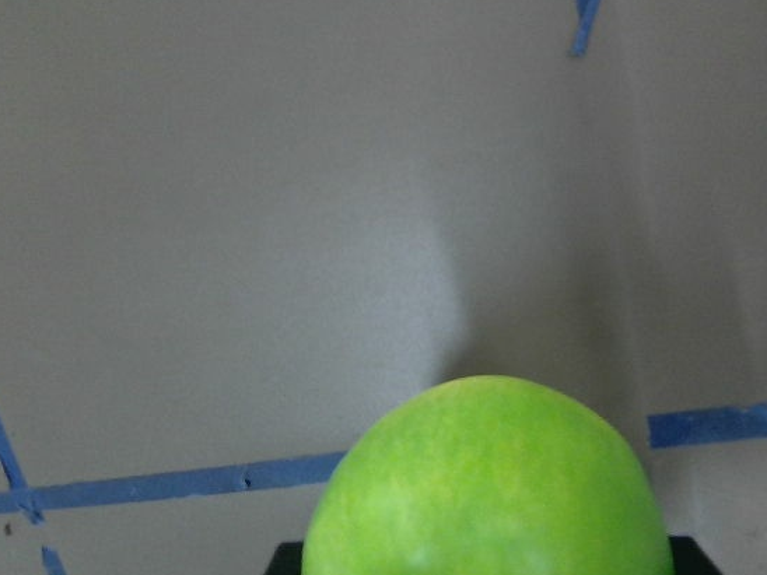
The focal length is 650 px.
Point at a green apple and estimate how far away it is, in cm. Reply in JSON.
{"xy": [489, 529], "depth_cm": 12.4}
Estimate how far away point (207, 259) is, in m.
0.201
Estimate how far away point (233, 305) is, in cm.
20.3
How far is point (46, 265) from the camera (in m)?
0.219
